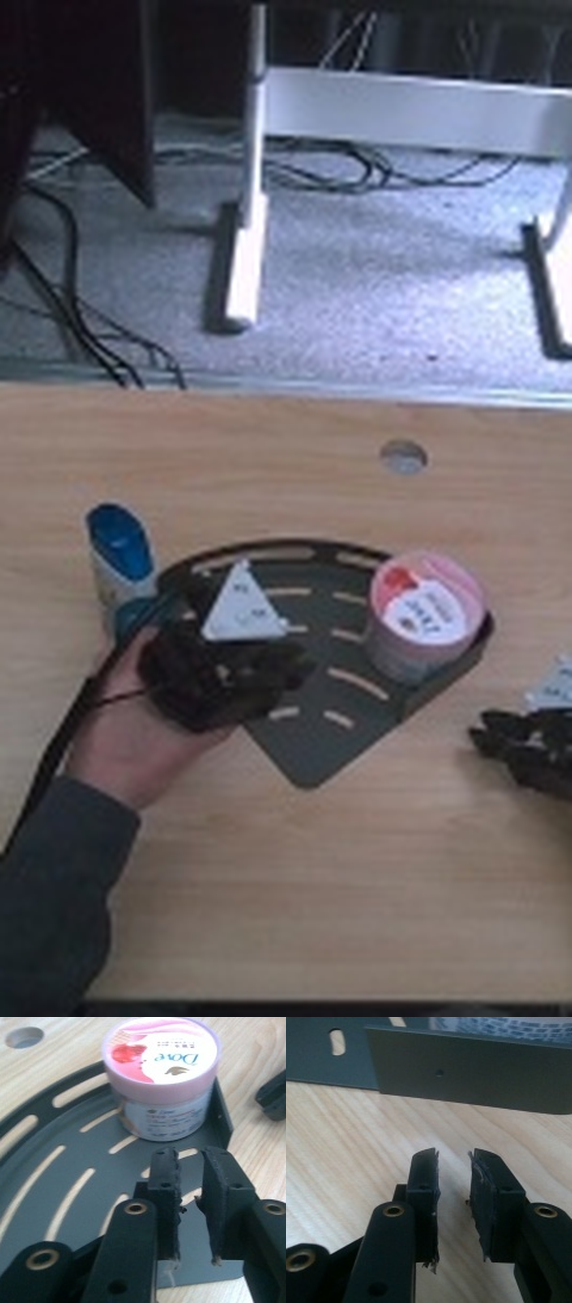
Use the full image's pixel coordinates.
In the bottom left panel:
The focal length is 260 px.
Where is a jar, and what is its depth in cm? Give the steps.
Location: (160, 1059)
Edge pixels: (109, 1079), (213, 1079)
Span in the image = 213 − 109 = 104 px
Physical span ≈ 8.3 cm
Depth = focal length × physical span / span in the image = 260 × 8.3 / 104 = 20.8 cm
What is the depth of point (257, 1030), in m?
0.35
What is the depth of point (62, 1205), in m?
0.21
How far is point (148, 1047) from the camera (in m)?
0.21
